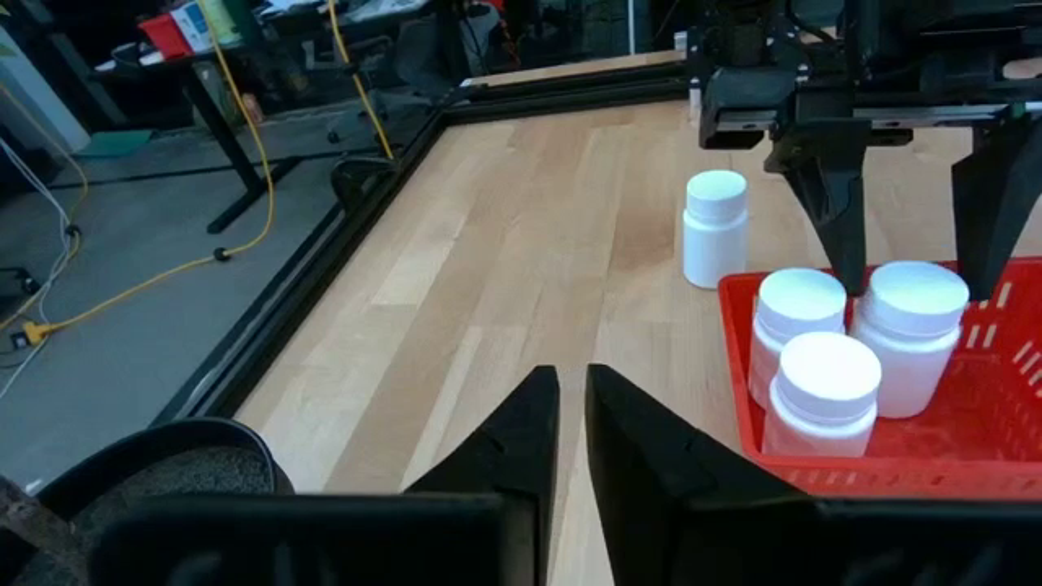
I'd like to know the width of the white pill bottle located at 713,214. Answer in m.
0.036 m
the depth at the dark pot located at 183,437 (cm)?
21.8 cm
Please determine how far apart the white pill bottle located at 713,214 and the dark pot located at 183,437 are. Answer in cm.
29.2 cm
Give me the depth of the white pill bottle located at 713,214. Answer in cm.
31.2 cm
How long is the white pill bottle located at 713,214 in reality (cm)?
7.3 cm
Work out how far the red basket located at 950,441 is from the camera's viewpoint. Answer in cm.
23.6 cm
